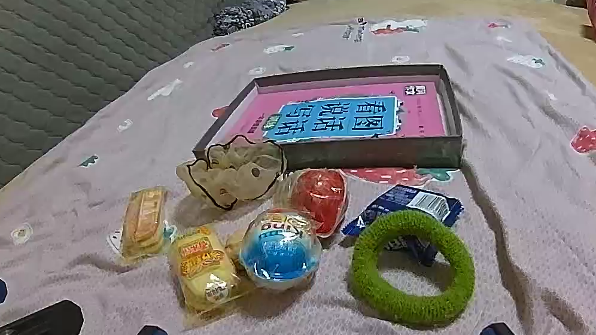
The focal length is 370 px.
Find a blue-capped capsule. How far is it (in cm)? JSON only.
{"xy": [279, 250], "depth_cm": 22.3}
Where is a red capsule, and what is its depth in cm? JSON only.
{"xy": [320, 192], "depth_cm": 27.5}
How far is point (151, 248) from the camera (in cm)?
31.5
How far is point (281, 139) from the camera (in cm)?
44.8
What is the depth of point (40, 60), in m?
0.586
